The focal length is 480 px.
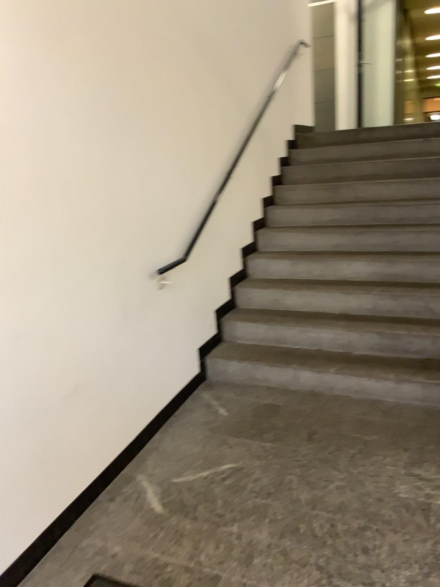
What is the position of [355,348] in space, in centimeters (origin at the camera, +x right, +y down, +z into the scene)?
(85, 38, 303)

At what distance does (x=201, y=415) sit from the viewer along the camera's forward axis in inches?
109

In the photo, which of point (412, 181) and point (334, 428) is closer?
point (334, 428)

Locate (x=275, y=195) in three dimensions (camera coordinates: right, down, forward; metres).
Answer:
(0.54, -0.90, 4.72)

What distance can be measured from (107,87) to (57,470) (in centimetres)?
163

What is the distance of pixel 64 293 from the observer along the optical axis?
1930 mm

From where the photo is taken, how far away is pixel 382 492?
2.05 m

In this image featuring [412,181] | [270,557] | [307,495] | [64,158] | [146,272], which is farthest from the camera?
[412,181]

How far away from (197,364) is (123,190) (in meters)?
1.32

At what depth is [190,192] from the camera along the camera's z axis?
9.69ft

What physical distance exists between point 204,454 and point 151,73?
1.94m

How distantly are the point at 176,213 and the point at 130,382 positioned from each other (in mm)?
1001

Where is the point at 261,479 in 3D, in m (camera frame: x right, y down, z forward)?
(0.19, 0.87, 2.20)

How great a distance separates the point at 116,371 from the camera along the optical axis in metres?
2.30

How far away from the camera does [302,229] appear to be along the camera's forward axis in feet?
13.6

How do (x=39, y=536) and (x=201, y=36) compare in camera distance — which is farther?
(x=201, y=36)

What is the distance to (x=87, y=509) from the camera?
6.78 feet

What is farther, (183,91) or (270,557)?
(183,91)

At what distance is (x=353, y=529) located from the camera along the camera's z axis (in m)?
1.87

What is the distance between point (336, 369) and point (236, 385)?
0.64 meters

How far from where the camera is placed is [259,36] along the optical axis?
13.1 feet

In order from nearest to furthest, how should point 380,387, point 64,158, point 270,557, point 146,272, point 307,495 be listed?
point 270,557 < point 64,158 < point 307,495 < point 146,272 < point 380,387

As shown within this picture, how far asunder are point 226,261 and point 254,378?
3.02 ft
